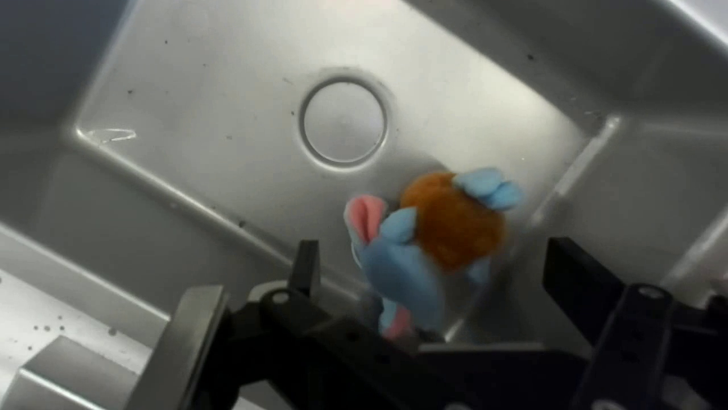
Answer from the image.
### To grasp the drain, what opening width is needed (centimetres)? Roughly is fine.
4

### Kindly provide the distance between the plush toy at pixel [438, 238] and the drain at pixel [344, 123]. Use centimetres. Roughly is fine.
7

